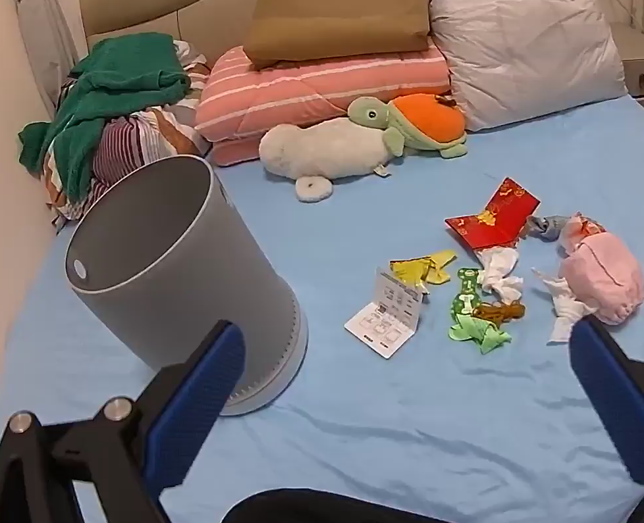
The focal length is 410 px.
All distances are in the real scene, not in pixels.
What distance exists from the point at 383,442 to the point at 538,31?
0.837 meters

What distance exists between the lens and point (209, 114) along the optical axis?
0.873 m

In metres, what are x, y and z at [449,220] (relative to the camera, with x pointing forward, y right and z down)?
(0.650, 0.212, -0.067)

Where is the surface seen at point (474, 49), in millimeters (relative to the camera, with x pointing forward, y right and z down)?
(727, 310, -449)

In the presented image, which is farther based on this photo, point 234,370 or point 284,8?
point 284,8

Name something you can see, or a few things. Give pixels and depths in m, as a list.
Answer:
- brown bag (337, 7): 0.763 m
- grey bin (173, 271): 0.369 m
- bed (469, 442): 0.439 m
- plush turtle (403, 123): 0.777 m
- white leaflet (387, 321): 0.589 m
- yellow wrapper (423, 271): 0.603 m

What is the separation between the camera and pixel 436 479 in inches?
16.69

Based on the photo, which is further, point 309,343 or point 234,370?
point 309,343

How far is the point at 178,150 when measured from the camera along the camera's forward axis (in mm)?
975

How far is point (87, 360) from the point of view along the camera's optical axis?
2.323ft

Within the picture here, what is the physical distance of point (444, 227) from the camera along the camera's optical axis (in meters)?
0.675

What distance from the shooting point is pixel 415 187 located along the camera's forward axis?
2.497ft

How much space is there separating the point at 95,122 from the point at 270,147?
50.5 centimetres

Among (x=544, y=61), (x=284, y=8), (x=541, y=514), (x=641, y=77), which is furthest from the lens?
(x=641, y=77)

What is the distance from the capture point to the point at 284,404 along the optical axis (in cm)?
54.8

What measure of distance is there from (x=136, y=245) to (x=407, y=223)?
455mm

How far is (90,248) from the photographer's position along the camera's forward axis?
1.554ft
